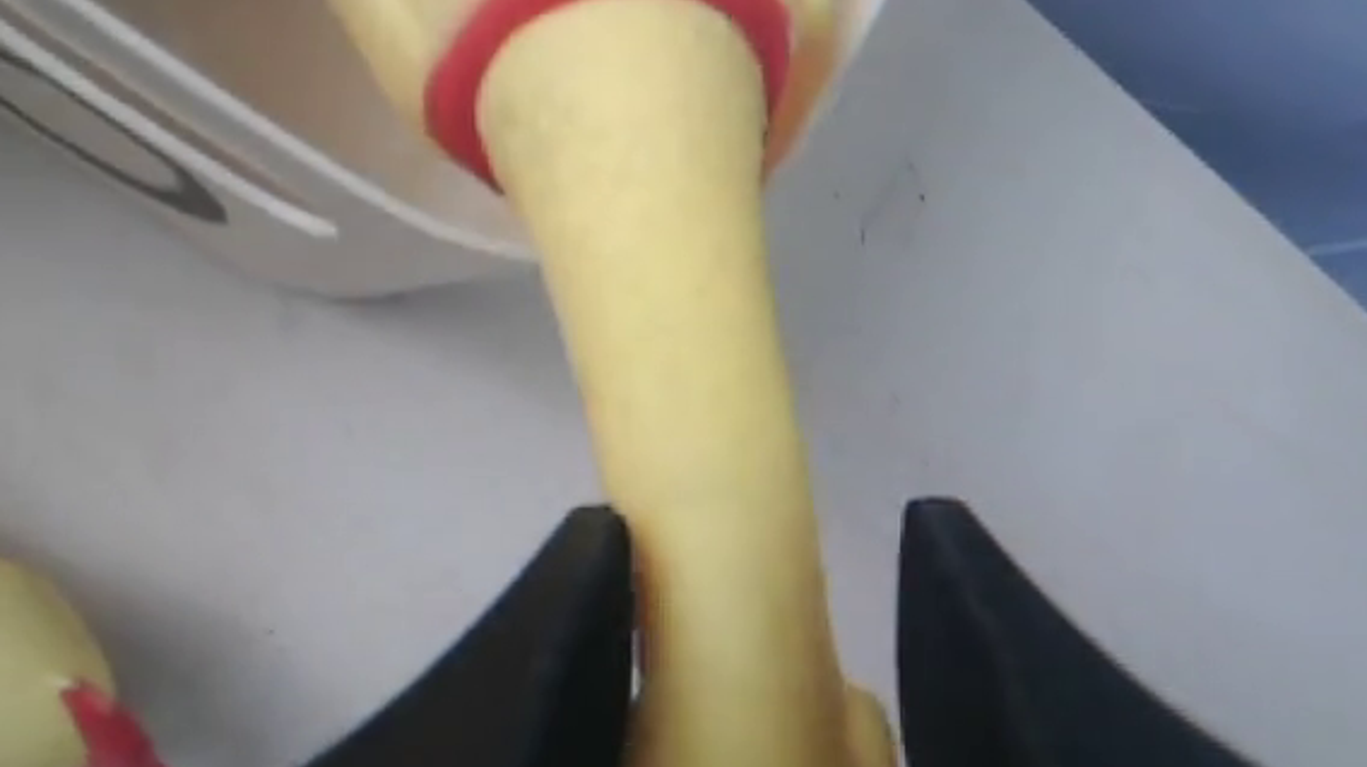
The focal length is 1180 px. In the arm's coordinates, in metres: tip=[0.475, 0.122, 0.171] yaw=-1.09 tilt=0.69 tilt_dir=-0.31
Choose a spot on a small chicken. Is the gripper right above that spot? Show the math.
Small chicken: pixel (66, 729)
Where the gripper would land: (763, 586)
Gap right in the image ≈ -0.053 m
Gap up in the image ≈ -0.040 m
Image right, in the arm's axes = (cos(yaw), sin(yaw)) = (cos(-1.09), sin(-1.09)) = (0.462, -0.887)
Image up, in the arm's axes = (-sin(yaw), cos(yaw)) = (0.887, 0.462)
Move = gap right × image right + gap up × image up = -0.053 × (0.462, -0.887) + (-0.040) × (0.887, 0.462) = (-0.060, 0.029) m
New position = tip + move = (0.475, 0.122) + (-0.060, 0.029) = (0.415, 0.151) m
Distance to move = √((-0.060)² + 0.029²) = 0.067 m
Lined up (within 0.02 m)? 0.067 ≥ 0.02, so no
